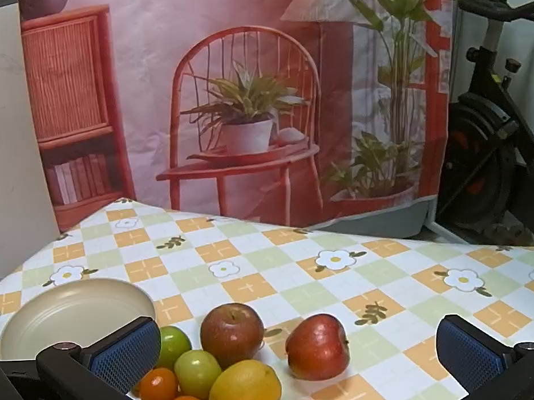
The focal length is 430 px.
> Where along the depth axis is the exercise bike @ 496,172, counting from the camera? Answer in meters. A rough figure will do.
Around 1.35 meters
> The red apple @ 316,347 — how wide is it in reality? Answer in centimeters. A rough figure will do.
Around 6 centimeters
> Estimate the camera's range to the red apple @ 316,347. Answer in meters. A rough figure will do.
Around 0.37 meters
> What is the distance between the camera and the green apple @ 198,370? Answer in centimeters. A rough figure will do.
Around 36 centimeters
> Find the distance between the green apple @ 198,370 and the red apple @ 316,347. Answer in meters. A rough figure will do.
Around 0.11 meters
